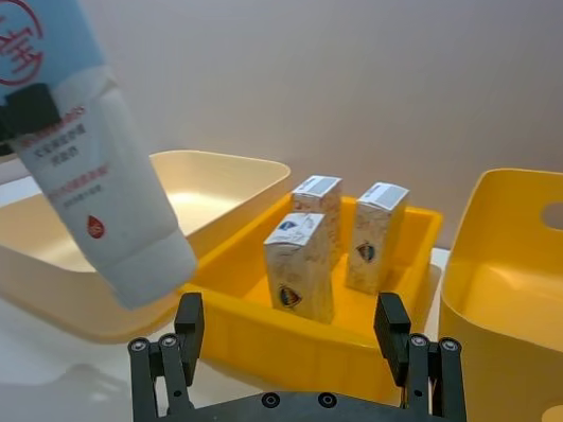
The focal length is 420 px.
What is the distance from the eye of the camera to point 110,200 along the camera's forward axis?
7.77 inches

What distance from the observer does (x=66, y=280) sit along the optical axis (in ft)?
1.13

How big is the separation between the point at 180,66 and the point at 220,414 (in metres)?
0.61

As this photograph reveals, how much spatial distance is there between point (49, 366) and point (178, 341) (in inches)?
10.67

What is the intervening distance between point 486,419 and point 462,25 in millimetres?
378

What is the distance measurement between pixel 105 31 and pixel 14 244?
39.4cm

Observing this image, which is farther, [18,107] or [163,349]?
[18,107]

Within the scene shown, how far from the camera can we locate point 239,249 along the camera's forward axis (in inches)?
15.96

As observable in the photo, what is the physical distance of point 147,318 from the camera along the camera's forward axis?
37.8 centimetres

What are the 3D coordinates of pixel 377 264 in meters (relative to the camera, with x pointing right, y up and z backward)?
(0.094, -0.053, -0.411)

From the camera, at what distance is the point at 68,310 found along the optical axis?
36.6cm

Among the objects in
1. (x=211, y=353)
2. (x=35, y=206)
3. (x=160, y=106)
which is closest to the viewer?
(x=211, y=353)

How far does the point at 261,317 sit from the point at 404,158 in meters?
0.31

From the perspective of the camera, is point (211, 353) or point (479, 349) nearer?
point (479, 349)

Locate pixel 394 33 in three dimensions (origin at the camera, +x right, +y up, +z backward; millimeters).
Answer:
(125, 197, -471)

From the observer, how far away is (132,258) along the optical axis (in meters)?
0.21

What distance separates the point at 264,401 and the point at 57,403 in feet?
0.88

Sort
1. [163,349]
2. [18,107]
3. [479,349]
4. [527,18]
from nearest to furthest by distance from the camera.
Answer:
[163,349] < [18,107] < [479,349] < [527,18]

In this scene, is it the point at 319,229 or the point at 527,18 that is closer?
the point at 319,229

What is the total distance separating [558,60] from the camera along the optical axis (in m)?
0.41

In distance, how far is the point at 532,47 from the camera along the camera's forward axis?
0.42 meters

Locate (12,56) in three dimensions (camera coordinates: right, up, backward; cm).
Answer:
(-12.0, 6.9, -18.2)

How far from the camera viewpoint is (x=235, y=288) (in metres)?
0.41
